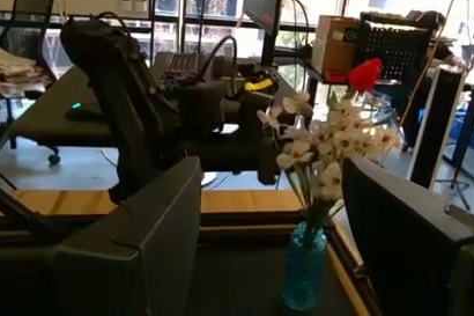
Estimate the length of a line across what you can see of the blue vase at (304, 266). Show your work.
True size ≈ 5.2 cm
Edges: (287, 264), (323, 269)
Apparent size = √((323 − 287)² + (269 − 264)²) = 36 px
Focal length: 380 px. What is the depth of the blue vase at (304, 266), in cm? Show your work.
Distance from the camera = focal length × true size / apparent size = 380 × 5.2 / 36 = 54.9 cm
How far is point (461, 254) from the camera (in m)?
0.059
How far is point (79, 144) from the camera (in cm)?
94.6
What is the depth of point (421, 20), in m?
2.255
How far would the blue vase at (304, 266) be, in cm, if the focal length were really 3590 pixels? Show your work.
Distance from the camera = focal length × true size / apparent size = 3590 × 5.2 / 36 = 518.6 cm
